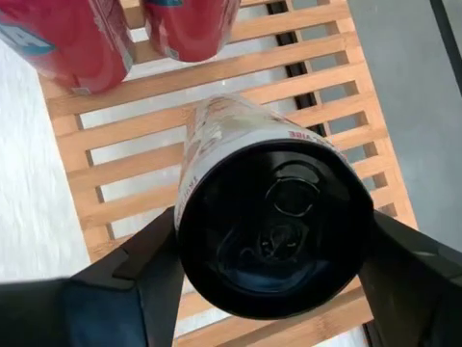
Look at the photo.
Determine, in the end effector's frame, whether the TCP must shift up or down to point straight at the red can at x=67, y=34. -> In the gripper's frame, the vertical direction toward the red can at x=67, y=34 is up.
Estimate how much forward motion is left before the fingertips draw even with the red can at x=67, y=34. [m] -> 0.058 metres more.
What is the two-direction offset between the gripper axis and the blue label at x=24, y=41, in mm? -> Move the gripper 107 millimetres left and 62 millimetres up.
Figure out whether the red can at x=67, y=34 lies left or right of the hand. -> Pretty sure it's left.
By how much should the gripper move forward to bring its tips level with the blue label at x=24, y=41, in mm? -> About 55 millimetres along the axis.
